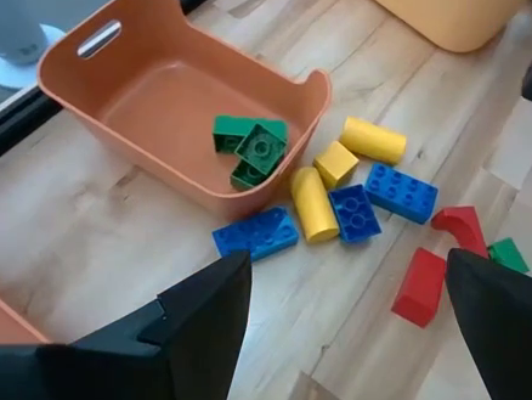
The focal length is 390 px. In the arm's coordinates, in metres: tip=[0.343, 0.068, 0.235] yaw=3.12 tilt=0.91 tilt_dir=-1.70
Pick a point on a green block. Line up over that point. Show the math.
Green block: pixel (261, 150)
Going straight down, the gripper lands at: (286, 380)
Offset right in the picture ≈ -0.031 m
Offset up in the picture ≈ 0.170 m
Picture right, in the arm's axes = (cos(yaw), sin(yaw)) = (cos(3.12), sin(3.12)) = (-1.000, 0.022)
Picture up, in the arm's axes = (-sin(yaw), cos(yaw)) = (-0.022, -1.000)
Move = offset right · picture right + offset up · picture up = -0.031 · (-1.000, 0.022) + 0.170 · (-0.022, -1.000) = (0.027, -0.171) m
Goal = tip + move = (0.343, 0.068) + (0.027, -0.171) = (0.370, -0.103) m
Length of the move = √(0.027² + (-0.171)²) = 0.173 m
Lined up before moving (within 0.02 m)? 0.173 ≥ 0.02, so no
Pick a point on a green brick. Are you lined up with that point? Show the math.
Green brick: pixel (233, 127)
Going straight down, the gripper lands at: (286, 380)
Offset right in the picture ≈ -0.057 m
Offset up in the picture ≈ 0.197 m
Picture right, in the arm's axes = (cos(yaw), sin(yaw)) = (cos(3.12), sin(3.12)) = (-1.000, 0.022)
Picture up, in the arm's axes = (-sin(yaw), cos(yaw)) = (-0.022, -1.000)
Move = offset right · picture right + offset up · picture up = -0.057 · (-1.000, 0.022) + 0.197 · (-0.022, -1.000) = (0.053, -0.198) m
Goal = tip + move = (0.343, 0.068) + (0.053, -0.198) = (0.396, -0.130) m
Length of the move = √(0.053² + (-0.198)²) = 0.205 m
Lined up (within 0.02 m)? 0.205 ≥ 0.02, so no
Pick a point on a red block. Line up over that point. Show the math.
Red block: pixel (418, 297)
Going straight down, the gripper lands at: (286, 380)
Offset right in the picture ≈ 0.100 m
Offset up in the picture ≈ 0.058 m
Picture right, in the arm's axes = (cos(yaw), sin(yaw)) = (cos(3.12), sin(3.12)) = (-1.000, 0.022)
Picture up, in the arm's axes = (-sin(yaw), cos(yaw)) = (-0.022, -1.000)
Move = offset right · picture right + offset up · picture up = 0.100 · (-1.000, 0.022) + 0.058 · (-0.022, -1.000) = (-0.101, -0.056) m
Goal = tip + move = (0.343, 0.068) + (-0.101, -0.056) = (0.242, 0.012) m
Length of the move = √((-0.101)² + (-0.056)²) = 0.115 m
Lined up before moving (within 0.02 m)? 0.115 ≥ 0.02, so no
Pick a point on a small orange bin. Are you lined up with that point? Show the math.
Small orange bin: pixel (147, 90)
Going straight down, the gripper lands at: (286, 380)
Offset right in the picture ≈ -0.149 m
Offset up in the picture ≈ 0.257 m
Picture right, in the arm's axes = (cos(yaw), sin(yaw)) = (cos(3.12), sin(3.12)) = (-1.000, 0.022)
Picture up, in the arm's axes = (-sin(yaw), cos(yaw)) = (-0.022, -1.000)
Move = offset right · picture right + offset up · picture up = -0.149 · (-1.000, 0.022) + 0.257 · (-0.022, -1.000) = (0.143, -0.260) m
Goal = tip + move = (0.343, 0.068) + (0.143, -0.260) = (0.486, -0.192) m
Length of the move = √(0.143² + (-0.260)²) = 0.297 m
Lined up (within 0.02 m)? 0.297 ≥ 0.02, so no
